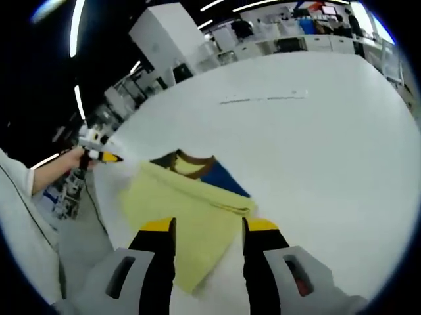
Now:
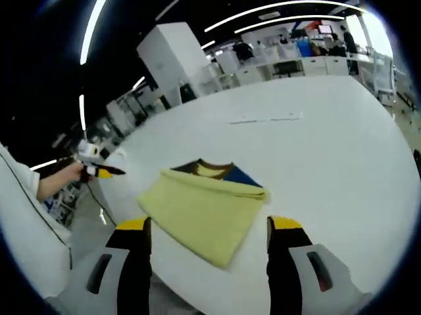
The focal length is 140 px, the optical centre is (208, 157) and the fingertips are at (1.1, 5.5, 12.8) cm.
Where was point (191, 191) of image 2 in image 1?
[167, 192]
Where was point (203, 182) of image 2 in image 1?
[178, 181]
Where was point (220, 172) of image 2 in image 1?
[199, 168]
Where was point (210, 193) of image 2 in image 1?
[183, 197]
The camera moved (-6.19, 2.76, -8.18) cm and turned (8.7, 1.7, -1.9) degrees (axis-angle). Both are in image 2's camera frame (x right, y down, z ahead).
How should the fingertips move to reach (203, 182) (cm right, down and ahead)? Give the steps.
Same point in image 1: (178, 181)
Lens distortion: small
With the camera's turn undone = (178, 181) rotated by (-8.7, -1.7, 1.9) degrees = (171, 203)
Disparity in x = 171 - 203 = -32 px
Pixels from centre = 171 - 208 = -37 px
Depth = (focal length · move right - pixels from centre · move ahead) / disparity = (140 · (-6.19) - (-37) · (-8.18)) / (-32) = (-866.6 - 302.66) / (-32) = -1169.26 / (-32) = 36.5 cm
Right of the camera ≈ -1.2 cm
Down from the camera ≈ 6.4 cm
From the fingertips = (right, down, depth) - fingertips = (-1.2, 6.4, 36.5) - (1.1, 5.5, 12.8) = (-2.3, 0.9, 23.7) cm
Is that point where the fingertips would close? no
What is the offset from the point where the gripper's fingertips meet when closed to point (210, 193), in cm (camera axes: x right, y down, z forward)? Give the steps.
Same point in image 1: (183, 197)
Lens distortion: small
With the camera's turn undone = (183, 197) rotated by (-8.7, -1.7, 1.9) degrees = (175, 221)
Disparity in x = 175 - 210 = -35 px
Pixels from centre = 175 - 208 = -33 px
Depth = (focal length · move right - pixels from centre · move ahead) / disparity = (140 · (-6.19) - (-33) · (-8.18)) / (-35) = (-866.6 - 269.94) / (-35) = -1136.54 / (-35) = 32.5 cm
Right of the camera ≈ 0.5 cm
Down from the camera ≈ 8.6 cm
From the fingertips = (right, down, depth) - fingertips = (0.5, 8.6, 32.5) - (1.1, 5.5, 12.8) = (-0.6, 3.1, 19.7) cm
Is that point where the fingertips would close? no
